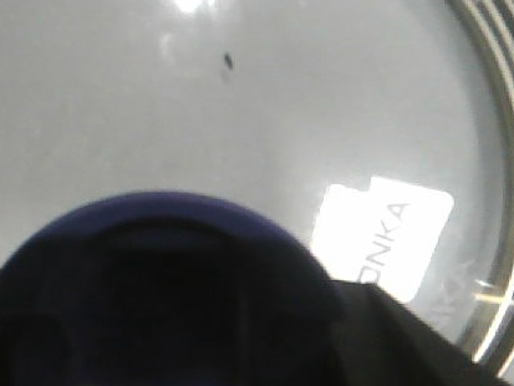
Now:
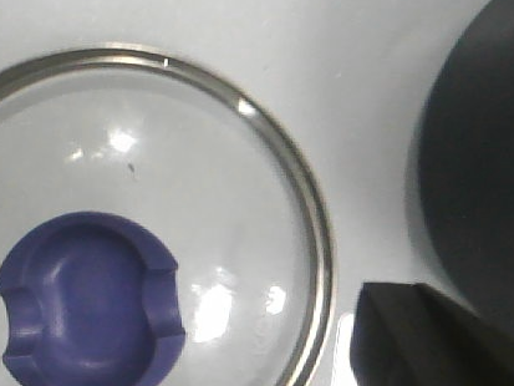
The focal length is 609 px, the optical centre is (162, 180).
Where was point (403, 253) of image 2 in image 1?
out of view
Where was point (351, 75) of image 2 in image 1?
out of view
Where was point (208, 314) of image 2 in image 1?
hidden
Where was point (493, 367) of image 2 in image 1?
on the gripper
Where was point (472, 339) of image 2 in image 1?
on the gripper
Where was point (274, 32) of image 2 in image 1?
out of view
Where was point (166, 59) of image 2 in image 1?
out of view
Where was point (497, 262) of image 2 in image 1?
out of view
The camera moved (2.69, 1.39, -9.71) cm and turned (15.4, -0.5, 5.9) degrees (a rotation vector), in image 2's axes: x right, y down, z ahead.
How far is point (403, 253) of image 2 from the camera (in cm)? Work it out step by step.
Same point in image 1: out of view, so can't triangulate
Depth by eye ≈ 23.5 cm
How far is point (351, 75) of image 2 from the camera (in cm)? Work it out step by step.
Same point in image 1: out of view, so can't triangulate
Depth by eye ≈ 23.1 cm
